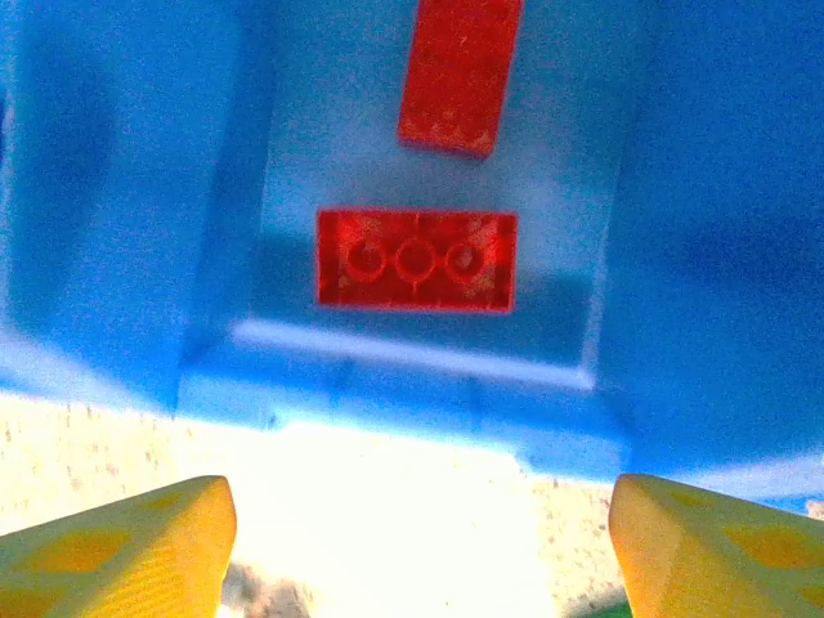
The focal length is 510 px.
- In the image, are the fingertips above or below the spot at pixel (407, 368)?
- Below.
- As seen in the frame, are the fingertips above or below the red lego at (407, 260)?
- Below.
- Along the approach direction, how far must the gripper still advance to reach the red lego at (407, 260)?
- About 8.6 cm.
